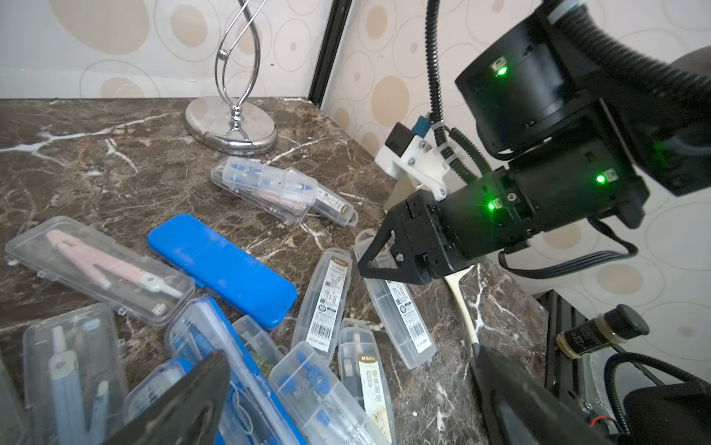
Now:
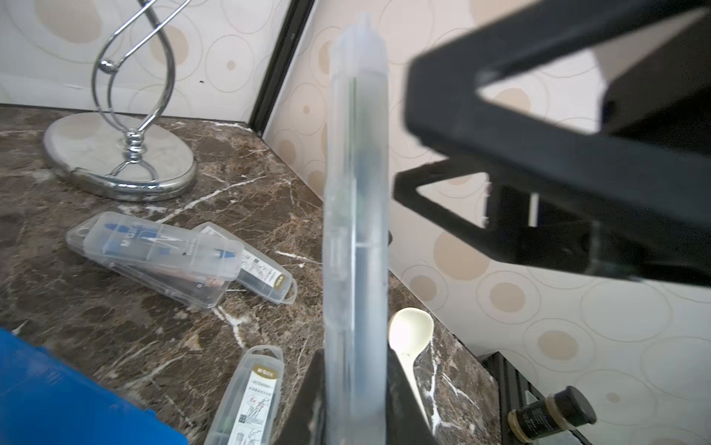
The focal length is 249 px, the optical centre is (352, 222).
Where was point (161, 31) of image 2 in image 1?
[252, 22]
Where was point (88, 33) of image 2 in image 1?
[199, 38]
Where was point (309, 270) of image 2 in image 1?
[366, 207]
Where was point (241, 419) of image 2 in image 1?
[327, 284]
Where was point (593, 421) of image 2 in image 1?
[646, 332]
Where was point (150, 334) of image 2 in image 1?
[264, 234]
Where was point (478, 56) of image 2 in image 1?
moved
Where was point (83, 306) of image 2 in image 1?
[226, 214]
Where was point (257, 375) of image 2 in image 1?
[334, 262]
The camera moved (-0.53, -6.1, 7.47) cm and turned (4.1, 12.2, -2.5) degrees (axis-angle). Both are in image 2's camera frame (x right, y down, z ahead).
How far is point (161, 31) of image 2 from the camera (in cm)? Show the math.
In image 1: (252, 22)
Lens distortion: small, but non-square pixels can throw off triangulation
Depth by eye ~ 25.7 cm
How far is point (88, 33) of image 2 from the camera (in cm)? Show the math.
In image 1: (199, 38)
Lens distortion: small, but non-square pixels can throw off triangulation
Depth by eye ~ 32.7 cm
